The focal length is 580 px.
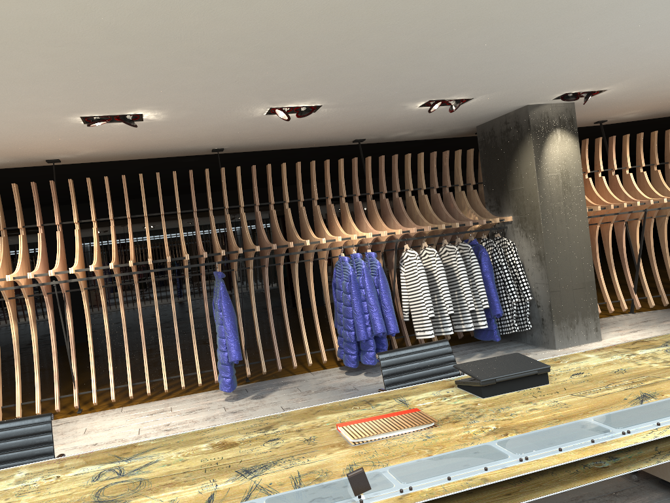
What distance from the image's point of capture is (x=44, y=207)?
39.7 feet

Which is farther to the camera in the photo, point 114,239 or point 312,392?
point 114,239

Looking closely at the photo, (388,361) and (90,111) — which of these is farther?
(90,111)

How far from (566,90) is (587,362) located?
3894mm

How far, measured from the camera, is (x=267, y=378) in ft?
22.6

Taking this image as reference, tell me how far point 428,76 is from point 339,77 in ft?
2.60

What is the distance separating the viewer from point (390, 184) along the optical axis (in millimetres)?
14374

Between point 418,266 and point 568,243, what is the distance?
176cm

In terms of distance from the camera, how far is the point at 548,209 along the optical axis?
21.5 feet

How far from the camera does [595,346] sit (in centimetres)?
647

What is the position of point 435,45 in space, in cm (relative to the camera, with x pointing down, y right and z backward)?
(-135, 69, -401)

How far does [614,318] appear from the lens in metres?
7.96

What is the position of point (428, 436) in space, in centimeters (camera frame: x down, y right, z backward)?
(74, 35, -219)

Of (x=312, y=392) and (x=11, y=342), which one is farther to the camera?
(x=11, y=342)

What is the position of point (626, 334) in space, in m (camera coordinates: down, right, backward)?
(1.10, 3.47, -6.90)

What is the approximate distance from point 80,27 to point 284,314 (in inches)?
177

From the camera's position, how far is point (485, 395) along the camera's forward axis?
2.59 m

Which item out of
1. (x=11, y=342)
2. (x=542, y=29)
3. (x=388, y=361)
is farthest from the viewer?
(x=11, y=342)

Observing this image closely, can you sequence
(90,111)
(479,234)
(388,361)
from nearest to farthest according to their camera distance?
(388,361)
(90,111)
(479,234)

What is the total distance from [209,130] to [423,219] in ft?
9.42

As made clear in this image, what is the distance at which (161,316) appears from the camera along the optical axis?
13.1 m

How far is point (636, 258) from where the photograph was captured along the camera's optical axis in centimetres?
826

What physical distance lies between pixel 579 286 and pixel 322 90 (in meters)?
3.86
